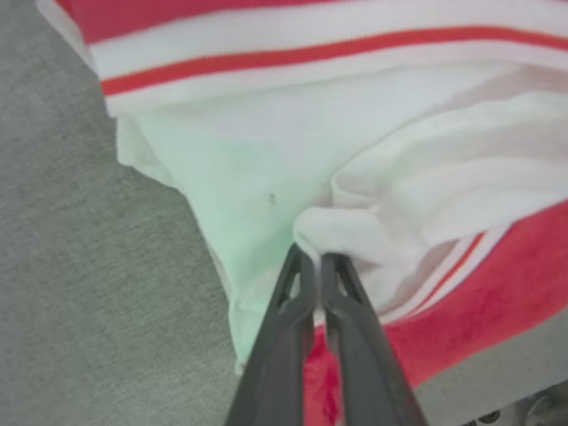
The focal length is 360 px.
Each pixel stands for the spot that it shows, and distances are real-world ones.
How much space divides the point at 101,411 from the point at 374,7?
174 millimetres

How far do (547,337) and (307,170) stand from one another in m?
0.132

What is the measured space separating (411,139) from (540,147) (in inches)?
1.78

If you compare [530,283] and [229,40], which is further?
[530,283]

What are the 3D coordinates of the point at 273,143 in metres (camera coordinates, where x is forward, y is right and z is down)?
(0.105, -0.003, -0.021)

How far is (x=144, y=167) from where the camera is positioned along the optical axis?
0.113 metres

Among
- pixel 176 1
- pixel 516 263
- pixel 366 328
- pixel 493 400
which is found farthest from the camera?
pixel 493 400

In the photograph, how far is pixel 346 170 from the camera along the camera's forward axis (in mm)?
106

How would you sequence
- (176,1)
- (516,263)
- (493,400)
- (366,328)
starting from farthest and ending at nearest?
(493,400) > (516,263) > (176,1) > (366,328)

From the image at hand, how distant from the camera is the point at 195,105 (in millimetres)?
101

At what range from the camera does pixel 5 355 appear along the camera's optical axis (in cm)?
13.6

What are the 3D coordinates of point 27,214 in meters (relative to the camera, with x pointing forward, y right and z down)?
(0.122, -0.083, 0.000)

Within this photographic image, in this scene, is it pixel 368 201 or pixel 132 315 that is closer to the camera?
pixel 368 201

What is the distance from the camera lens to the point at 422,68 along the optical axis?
0.327ft

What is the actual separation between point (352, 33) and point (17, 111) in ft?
0.345

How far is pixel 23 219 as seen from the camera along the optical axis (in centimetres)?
12.2

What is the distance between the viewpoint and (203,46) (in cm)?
9.6

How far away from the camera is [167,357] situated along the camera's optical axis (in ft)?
0.451

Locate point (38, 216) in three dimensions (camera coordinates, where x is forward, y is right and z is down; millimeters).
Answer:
(121, -79, 1)

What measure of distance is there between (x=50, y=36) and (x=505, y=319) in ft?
0.616

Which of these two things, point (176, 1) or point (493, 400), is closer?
point (176, 1)

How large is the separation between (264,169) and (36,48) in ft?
0.256

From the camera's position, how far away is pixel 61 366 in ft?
0.453
